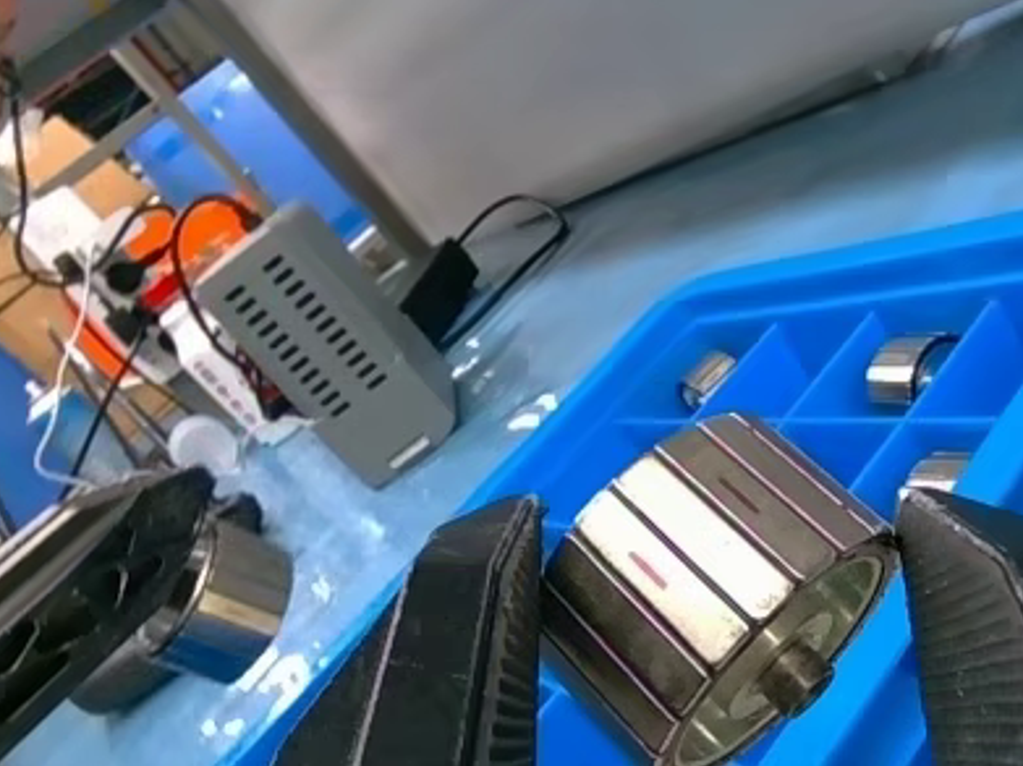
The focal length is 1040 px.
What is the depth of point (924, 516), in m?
0.100
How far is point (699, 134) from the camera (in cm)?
82.8
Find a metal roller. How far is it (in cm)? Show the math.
Position in the image: (707, 589)
Edges: (585, 702), (836, 484)
Size in pixels = sqrt((836 - 585)^2 + (702 - 484)^2) = 332 px
True size ≈ 3.4 cm
Distance from the camera = focal length * true size / size in pixels = 1040 * 3.4 / 332 = 10.7 cm
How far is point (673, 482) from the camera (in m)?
0.109
